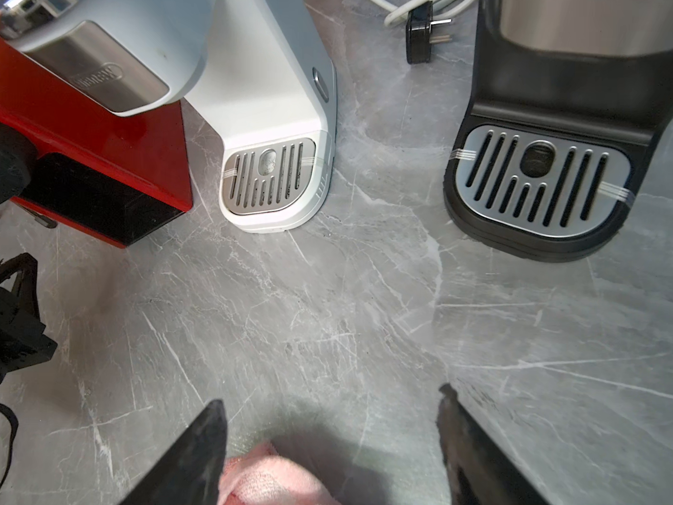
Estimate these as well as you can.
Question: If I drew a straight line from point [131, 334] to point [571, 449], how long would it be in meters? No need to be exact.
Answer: 0.38 meters

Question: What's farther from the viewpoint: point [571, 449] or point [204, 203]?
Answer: Point [204, 203]

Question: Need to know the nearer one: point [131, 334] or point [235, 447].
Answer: Point [235, 447]

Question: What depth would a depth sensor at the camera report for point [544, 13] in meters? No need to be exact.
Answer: 0.09 meters

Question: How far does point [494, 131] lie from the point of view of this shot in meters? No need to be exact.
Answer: 0.24 meters

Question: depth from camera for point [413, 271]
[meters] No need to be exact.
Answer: 0.26 meters

